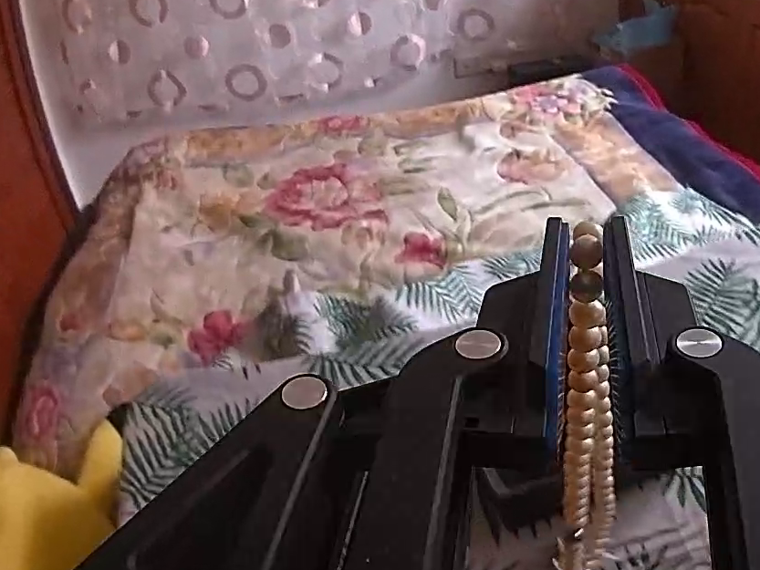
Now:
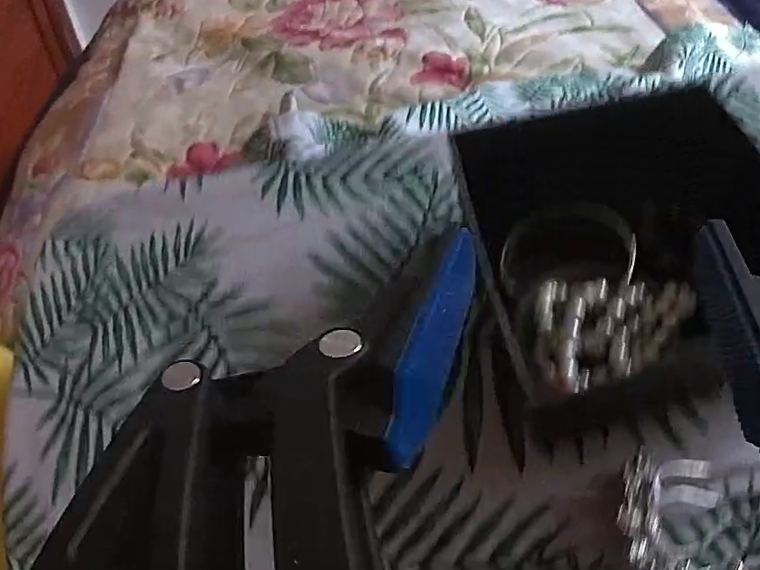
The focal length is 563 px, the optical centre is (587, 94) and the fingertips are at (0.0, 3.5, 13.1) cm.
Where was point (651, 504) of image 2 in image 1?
[577, 560]
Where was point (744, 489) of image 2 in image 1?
[638, 551]
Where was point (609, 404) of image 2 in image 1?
[550, 501]
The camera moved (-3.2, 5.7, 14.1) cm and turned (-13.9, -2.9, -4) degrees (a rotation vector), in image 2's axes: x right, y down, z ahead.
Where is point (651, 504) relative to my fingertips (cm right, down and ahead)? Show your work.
In image 1: (577, 560)
Lens distortion: too large to triangulate
Depth ~ 16.4 cm
Right of the camera ~ 2.3 cm
Down from the camera ~ 14.9 cm
From the fingertips = (right, down, depth) - fingertips = (2.3, 14.9, 16.4) - (0.0, 3.5, 13.1) = (2.3, 11.4, 3.3) cm
Between the fingers? no
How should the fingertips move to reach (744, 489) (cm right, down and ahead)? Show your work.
In image 1: (638, 551)
Lens distortion: too large to triangulate
Depth ~ 16.8 cm
Right of the camera ~ 6.0 cm
Down from the camera ~ 14.9 cm
From the fingertips = (right, down, depth) - fingertips = (6.0, 14.9, 16.8) - (0.0, 3.5, 13.1) = (6.0, 11.4, 3.7) cm
Between the fingers? no
